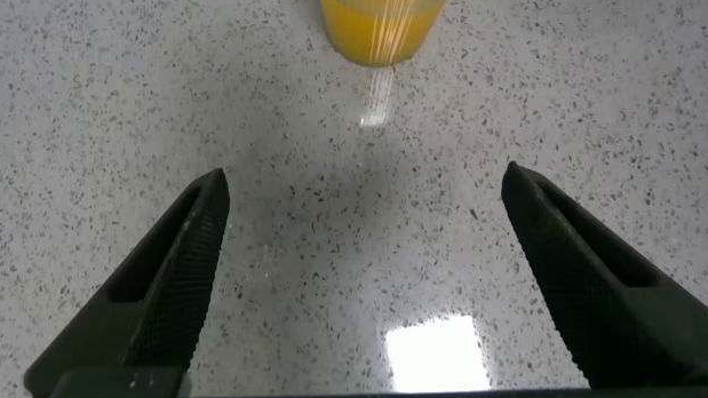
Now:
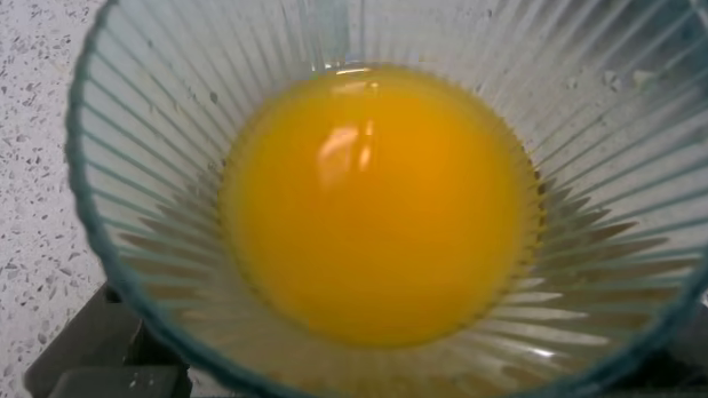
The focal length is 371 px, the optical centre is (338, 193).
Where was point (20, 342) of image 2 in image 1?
[178, 41]
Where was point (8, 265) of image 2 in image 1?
[159, 2]
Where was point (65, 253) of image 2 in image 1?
out of view
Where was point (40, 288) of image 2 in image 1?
[182, 14]
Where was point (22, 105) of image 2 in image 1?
out of view
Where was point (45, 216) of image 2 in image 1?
out of view
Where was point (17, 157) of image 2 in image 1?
out of view
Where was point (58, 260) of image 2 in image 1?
out of view
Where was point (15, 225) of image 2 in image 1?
out of view
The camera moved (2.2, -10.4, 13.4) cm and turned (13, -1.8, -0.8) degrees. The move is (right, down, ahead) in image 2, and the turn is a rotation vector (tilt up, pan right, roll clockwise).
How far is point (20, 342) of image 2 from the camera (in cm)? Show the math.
In image 1: (178, 41)
Lens distortion: small
Corrected for the turn = (178, 41) rotated by (-13, 1.8, 0.8) degrees = (203, 132)
Parallax in y = 132 − 342 = -210 px
Pixels from centre = 132 − 193 = -61 px
Depth = (focal length × move down − pixels from centre × move ahead) ÷ parallax = (371 × (-10.4) − (-61) × 13.4) ÷ (-210) = (-3858.4 − (-817.4)) ÷ (-210) = -3041 ÷ (-210) = 14.5 cm
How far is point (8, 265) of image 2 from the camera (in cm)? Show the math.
In image 1: (159, 2)
Lens distortion: small
Corrected for the turn = (159, 2) rotated by (-13, 1.8, 0.8) degrees = (189, 99)
Parallax in x = 189 − 8 = 181 px
Pixels from centre = 189 − 338 = -149 px
Depth = (focal length × move right − pixels from centre × move ahead) ÷ parallax = (371 × 2.2 − (-149) × 13.4) ÷ 181 = (816.2 − (-1996.6)) ÷ 181 = 2812.8 ÷ 181 = 15.5 cm
